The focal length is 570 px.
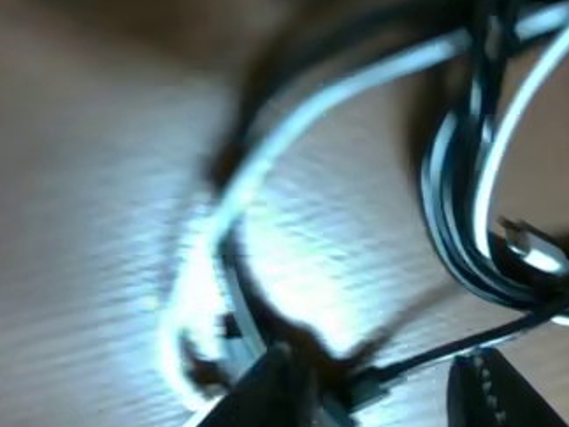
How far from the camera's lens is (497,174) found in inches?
6.39

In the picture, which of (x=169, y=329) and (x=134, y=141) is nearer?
(x=134, y=141)

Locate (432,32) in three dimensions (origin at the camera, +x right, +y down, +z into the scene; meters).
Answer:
(0.039, -0.047, 0.142)

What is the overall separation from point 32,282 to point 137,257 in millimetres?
25

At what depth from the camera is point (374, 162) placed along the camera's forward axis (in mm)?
155

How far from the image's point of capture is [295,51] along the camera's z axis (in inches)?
5.51

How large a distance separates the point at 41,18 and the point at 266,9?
0.05 metres

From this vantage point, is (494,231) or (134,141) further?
(494,231)

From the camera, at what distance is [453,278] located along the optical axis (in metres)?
0.17

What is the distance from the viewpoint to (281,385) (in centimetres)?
8.4

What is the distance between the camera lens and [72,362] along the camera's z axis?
6.57 inches

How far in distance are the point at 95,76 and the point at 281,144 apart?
0.04 metres

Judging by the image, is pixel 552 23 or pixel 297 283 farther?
pixel 297 283

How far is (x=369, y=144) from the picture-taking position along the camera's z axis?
15.3 centimetres

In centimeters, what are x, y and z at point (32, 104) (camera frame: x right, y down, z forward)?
(-5.6, -2.5, 13.8)

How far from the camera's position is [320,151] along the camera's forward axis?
0.15 metres

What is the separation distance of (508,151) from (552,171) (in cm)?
1.8

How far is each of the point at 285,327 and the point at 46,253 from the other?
66 millimetres

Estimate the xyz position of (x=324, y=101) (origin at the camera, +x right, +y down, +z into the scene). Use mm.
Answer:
(10, -29, 144)

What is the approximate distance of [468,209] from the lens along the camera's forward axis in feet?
0.52

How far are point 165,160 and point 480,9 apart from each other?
88 millimetres
